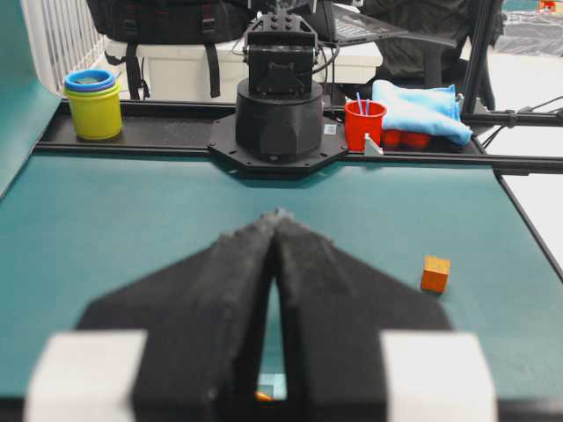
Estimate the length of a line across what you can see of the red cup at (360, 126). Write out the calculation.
True size ≈ 5.3 cm
Opposite edges: (345, 126), (381, 126)
Apparent size = 381 - 345 = 36 px
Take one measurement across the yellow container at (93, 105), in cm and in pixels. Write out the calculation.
True size ≈ 7.1 cm
Opposite edges: (72, 116), (119, 109)
Apparent size = √((119 - 72)² + (116 - 109)²) = 48 px
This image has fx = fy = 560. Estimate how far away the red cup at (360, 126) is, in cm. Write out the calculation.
Depth = focal length · true size / apparent size = 560 · 5.3 / 36 = 82.4 cm
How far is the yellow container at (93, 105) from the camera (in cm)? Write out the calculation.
Depth = focal length · true size / apparent size = 560 · 7.1 / 48 = 82.8 cm
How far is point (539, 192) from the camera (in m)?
0.801
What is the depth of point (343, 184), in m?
0.772
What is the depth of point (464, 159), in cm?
82.8
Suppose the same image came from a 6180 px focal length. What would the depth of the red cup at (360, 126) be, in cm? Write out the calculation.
Depth = focal length · true size / apparent size = 6180 · 5.3 / 36 = 909.8 cm
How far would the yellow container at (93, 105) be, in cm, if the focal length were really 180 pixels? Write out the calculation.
Depth = focal length · true size / apparent size = 180 · 7.1 / 48 = 26.6 cm
